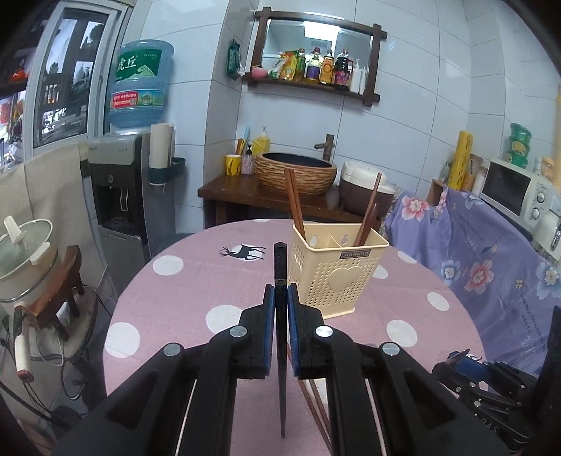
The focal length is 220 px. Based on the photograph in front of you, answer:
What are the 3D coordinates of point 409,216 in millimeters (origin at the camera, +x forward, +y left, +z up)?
(794, -544, 78)

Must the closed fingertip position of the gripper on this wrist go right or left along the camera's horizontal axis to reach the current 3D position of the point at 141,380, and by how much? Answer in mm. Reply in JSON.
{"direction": "left", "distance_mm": 45}

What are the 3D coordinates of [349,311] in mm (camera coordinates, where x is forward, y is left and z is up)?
(375, -129, -143)

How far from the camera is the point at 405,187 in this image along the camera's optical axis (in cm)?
119.4

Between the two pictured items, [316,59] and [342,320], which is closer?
[342,320]

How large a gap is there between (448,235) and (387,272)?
645 millimetres

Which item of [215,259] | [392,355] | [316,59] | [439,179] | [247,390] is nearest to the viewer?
[392,355]

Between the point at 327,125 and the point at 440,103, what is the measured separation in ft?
2.624

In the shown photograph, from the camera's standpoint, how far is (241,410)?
19.8cm

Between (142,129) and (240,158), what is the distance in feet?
1.825

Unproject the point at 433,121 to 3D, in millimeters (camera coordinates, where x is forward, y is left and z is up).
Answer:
(956, -952, 711)

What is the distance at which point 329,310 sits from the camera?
351 mm

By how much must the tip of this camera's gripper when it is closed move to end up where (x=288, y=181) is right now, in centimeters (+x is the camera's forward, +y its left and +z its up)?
(16.3, -1.1, 11.0)

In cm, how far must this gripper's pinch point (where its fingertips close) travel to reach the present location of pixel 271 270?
33.4

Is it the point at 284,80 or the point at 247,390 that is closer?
the point at 247,390

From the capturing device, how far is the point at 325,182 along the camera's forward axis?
34.86 inches

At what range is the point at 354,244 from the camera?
36.0 cm

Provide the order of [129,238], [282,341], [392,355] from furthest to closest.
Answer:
[129,238] > [282,341] > [392,355]

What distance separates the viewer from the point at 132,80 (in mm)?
495

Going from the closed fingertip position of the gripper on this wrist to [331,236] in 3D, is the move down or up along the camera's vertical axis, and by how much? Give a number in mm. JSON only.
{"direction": "up", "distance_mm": 34}

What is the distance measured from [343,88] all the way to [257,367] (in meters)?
1.202

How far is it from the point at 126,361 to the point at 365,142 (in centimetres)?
136.0

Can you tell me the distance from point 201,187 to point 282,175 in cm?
35.7

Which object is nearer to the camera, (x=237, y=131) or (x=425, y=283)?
(x=425, y=283)

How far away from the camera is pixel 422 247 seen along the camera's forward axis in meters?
0.775

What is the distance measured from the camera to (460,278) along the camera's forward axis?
71.2 cm

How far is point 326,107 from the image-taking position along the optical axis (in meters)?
1.044
